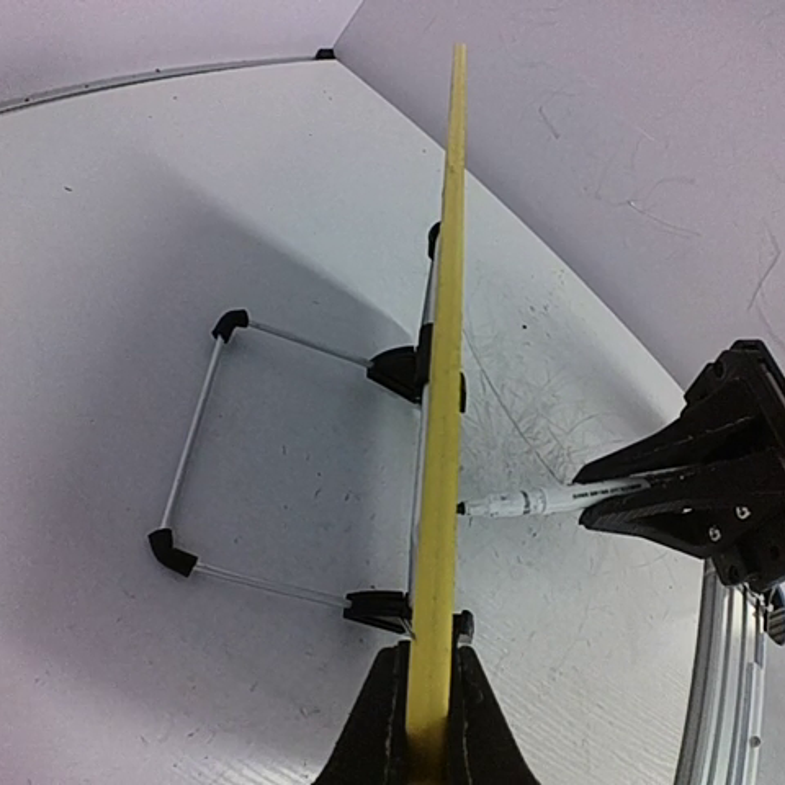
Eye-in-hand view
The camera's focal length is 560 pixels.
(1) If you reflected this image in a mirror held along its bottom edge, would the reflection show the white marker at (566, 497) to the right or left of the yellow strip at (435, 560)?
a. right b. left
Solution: a
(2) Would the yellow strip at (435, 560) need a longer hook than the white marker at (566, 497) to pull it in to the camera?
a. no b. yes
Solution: a
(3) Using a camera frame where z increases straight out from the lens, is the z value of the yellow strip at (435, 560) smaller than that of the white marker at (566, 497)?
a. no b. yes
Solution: b
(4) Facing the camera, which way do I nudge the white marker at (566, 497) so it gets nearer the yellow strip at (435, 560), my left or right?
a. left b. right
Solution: b
